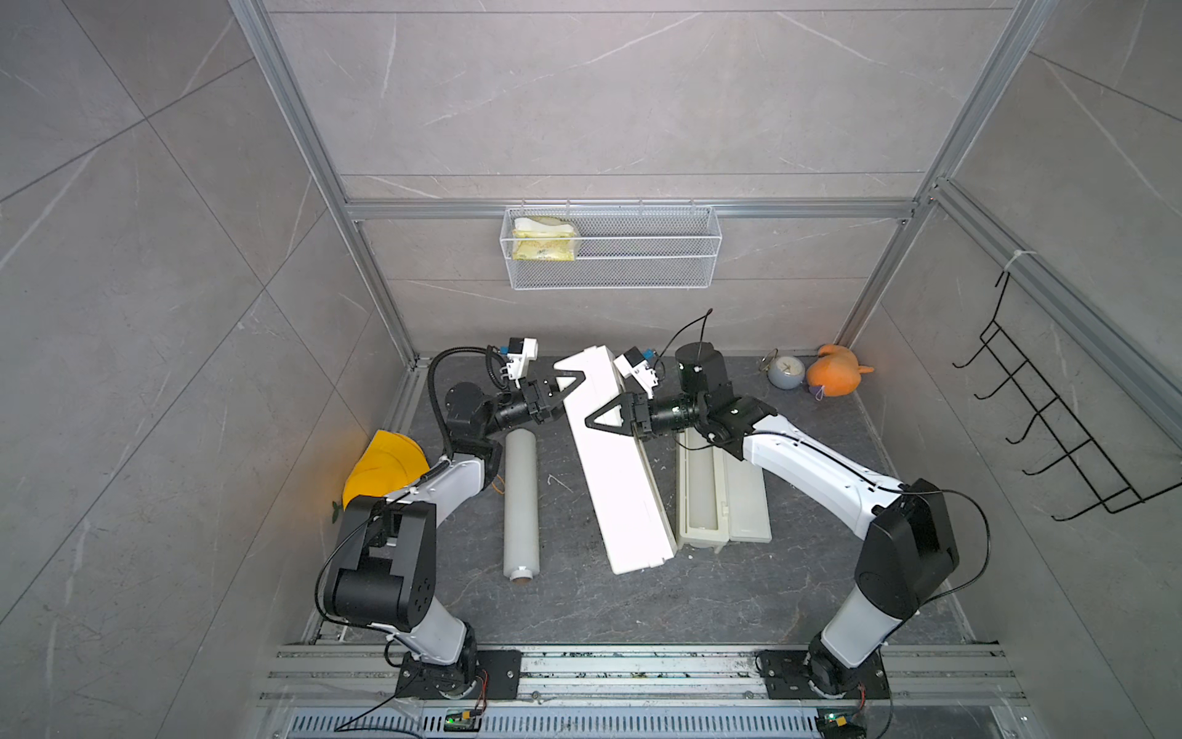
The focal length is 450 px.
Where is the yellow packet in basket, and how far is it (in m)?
(553, 239), 0.883 m
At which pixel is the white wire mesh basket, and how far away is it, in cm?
(567, 248), 87.8 cm
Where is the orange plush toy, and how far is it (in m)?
(837, 370), 1.090 m
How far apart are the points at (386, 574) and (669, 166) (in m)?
0.838
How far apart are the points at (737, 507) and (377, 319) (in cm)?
94.3
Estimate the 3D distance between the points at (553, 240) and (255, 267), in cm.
49.9
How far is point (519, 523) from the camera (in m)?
0.879
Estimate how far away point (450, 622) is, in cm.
62.6
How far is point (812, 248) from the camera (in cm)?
102.2
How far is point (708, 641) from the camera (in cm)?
79.0
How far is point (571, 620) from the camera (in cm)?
81.2
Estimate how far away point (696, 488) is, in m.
0.906
